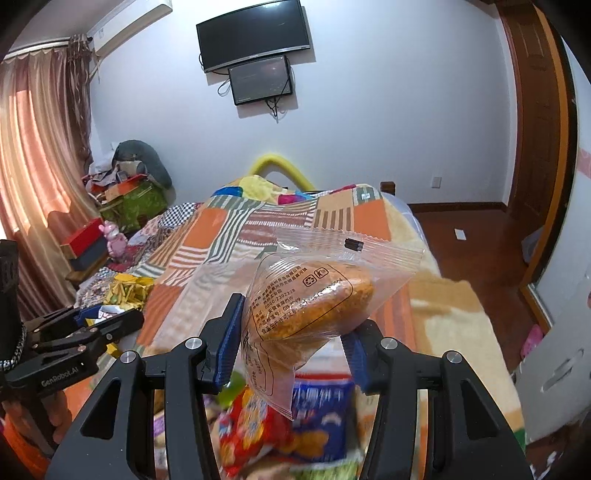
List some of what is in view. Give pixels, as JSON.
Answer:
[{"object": "clear-wrapped round pastry", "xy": [314, 295]}]

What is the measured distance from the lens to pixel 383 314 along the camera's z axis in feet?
0.878

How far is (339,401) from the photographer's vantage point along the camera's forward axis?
0.545ft

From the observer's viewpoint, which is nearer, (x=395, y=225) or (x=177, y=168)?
(x=395, y=225)

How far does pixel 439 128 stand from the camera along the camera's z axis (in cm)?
121.5

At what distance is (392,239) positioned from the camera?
513 millimetres

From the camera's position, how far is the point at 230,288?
1.345 ft

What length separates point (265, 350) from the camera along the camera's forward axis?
9.0 centimetres

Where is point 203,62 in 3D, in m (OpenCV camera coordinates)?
(-0.571, -1.224, 1.073)

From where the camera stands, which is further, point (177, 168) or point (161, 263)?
point (177, 168)

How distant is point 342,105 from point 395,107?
14.44 inches

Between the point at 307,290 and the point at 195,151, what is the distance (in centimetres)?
176.5

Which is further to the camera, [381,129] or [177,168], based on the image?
[177,168]

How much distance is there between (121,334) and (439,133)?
1861mm

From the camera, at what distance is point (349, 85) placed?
1169mm

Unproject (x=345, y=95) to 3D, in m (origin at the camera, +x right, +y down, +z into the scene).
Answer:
(0.361, -0.973, 1.214)

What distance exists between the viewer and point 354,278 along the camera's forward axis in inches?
3.15

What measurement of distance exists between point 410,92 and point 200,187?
1.728 m
